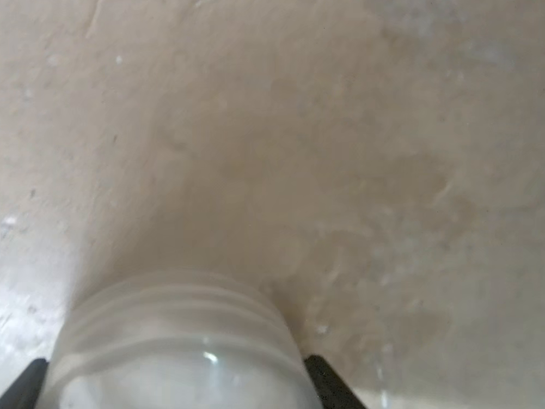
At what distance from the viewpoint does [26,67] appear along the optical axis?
0.246ft

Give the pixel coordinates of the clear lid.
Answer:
(177,390)

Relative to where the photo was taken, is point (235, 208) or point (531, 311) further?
point (531, 311)

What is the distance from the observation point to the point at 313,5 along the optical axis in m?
0.086

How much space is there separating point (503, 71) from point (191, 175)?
74 mm

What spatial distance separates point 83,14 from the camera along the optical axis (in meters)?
0.075

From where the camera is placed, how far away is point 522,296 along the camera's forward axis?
0.376 ft

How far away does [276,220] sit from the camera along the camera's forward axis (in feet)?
0.319

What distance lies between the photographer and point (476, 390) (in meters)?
0.120

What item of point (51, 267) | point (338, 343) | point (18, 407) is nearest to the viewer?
point (18, 407)

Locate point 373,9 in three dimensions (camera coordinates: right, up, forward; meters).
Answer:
(0.022, 0.041, 0.089)

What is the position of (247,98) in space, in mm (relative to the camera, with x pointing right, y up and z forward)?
(-6, 24, 88)

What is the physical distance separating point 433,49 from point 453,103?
13mm

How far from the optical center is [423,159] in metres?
0.100

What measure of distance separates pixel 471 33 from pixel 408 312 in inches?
2.53

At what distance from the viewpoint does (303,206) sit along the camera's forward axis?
0.098 meters

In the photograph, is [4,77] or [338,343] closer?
[4,77]

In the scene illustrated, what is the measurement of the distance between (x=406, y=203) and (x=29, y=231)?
0.316 feet
